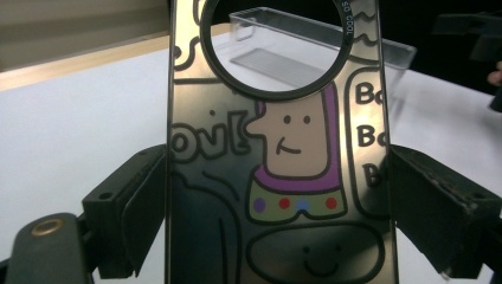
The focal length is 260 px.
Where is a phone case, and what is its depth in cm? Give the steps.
Location: (277, 215)
Opposite edges: (169, 141), (387, 141)
Span in pixels = 387 - 169 = 218 px
Real span ≈ 6.9 cm
Distance = focal length · real span / span in pixels = 260 · 6.9 / 218 = 8.2 cm
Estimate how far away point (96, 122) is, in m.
0.270
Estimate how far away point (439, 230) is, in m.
0.066
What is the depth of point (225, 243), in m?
0.076
